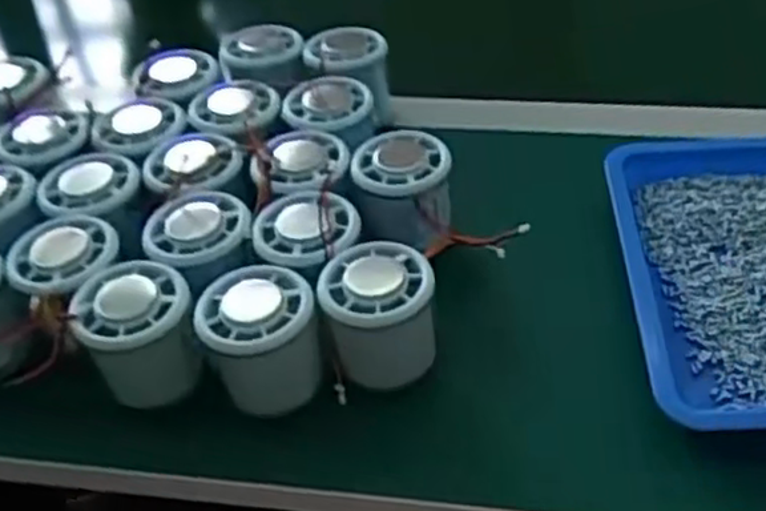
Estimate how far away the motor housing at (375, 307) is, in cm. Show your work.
Edge pixels: (375, 241), (375, 389)
True size ≈ 7.7 cm
Apparent size = 389 − 241 = 148 px
Focal length ≈ 890 px
Depth = focal length × true size ÷ apparent size = 890 × 7.7 ÷ 148 = 46.3 cm
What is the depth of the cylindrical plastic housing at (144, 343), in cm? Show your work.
Edge pixels: (137, 260), (137, 409)
True size ≈ 7.7 cm
Apparent size = 409 − 260 = 149 px
Depth = focal length × true size ÷ apparent size = 890 × 7.7 ÷ 149 = 46.0 cm
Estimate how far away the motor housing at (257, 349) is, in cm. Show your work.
Edge pixels: (260, 264), (259, 417)
True size ≈ 7.8 cm
Apparent size = √((260 − 259)² + (417 − 264)²) = 153 px
Depth = focal length × true size ÷ apparent size = 890 × 7.8 ÷ 153 = 45.4 cm
